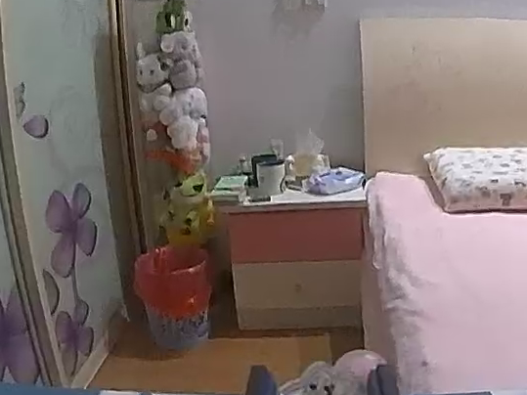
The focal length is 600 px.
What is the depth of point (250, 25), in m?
2.058
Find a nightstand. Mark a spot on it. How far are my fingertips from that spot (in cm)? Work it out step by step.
Where the fingertips would meet: at (322, 393), depth ~ 13.1 cm
Nightstand: at (294, 246), depth ~ 192.7 cm
Ahead = object depth - fingertip depth = 192.7 - 13.1 = 179.6 cm
Right of the fingertips ~ -9.1 cm
Down from the fingertips ~ -0.3 cm
Straight-line distance = sqrt(ahead**2 + right**2 + down**2) = sqrt(179.6**2 + (-9.1)**2 + (-0.3)**2) = 179.8 cm
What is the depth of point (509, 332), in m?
1.060
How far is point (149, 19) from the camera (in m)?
1.962
